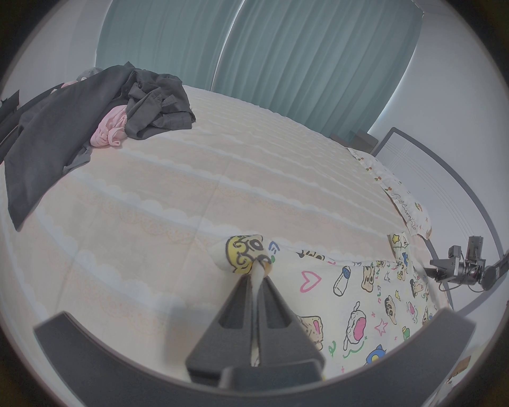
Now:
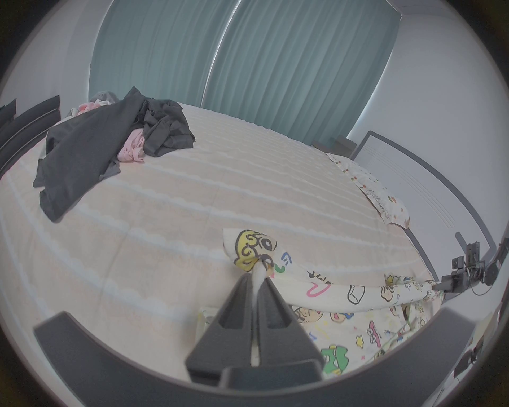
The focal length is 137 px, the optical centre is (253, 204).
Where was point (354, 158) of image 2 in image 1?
[376, 155]
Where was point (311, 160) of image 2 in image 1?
[333, 153]
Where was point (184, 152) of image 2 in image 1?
[178, 134]
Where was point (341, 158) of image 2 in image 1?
[363, 154]
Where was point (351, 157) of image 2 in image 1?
[373, 154]
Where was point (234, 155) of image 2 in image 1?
[244, 140]
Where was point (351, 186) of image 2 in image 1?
[377, 188]
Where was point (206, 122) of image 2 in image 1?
[214, 103]
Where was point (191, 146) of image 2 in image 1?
[188, 127]
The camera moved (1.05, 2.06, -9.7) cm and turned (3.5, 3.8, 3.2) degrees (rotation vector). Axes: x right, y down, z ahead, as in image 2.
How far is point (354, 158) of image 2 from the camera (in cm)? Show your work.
Same point in image 1: (376, 155)
Lens distortion: too large to triangulate
Depth by eye ≈ 118.6 cm
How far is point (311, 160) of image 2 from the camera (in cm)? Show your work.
Same point in image 1: (333, 153)
Lens distortion: too large to triangulate
Depth by eye ≈ 75.5 cm
